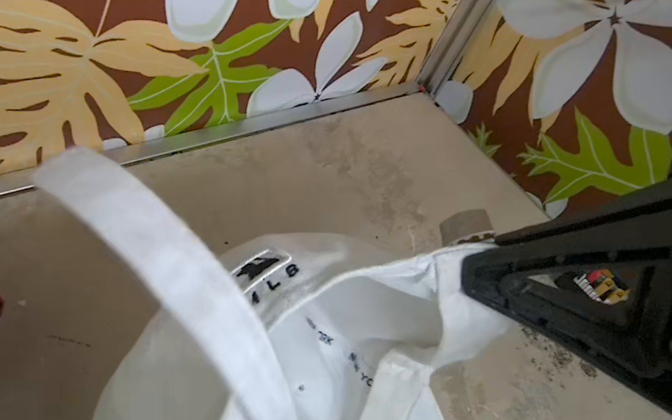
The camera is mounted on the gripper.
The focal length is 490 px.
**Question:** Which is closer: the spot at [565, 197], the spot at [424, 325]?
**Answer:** the spot at [424, 325]

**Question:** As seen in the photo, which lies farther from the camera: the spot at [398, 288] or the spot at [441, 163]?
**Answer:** the spot at [441, 163]

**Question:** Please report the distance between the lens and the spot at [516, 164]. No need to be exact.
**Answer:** 76 cm

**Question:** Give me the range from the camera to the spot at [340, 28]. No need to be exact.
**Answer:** 60 cm

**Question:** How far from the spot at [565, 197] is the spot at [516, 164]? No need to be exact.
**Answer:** 8 cm

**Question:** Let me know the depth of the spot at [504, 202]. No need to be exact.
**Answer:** 65 cm

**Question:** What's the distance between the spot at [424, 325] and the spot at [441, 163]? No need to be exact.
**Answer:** 47 cm

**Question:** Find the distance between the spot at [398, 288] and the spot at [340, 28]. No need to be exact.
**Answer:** 46 cm

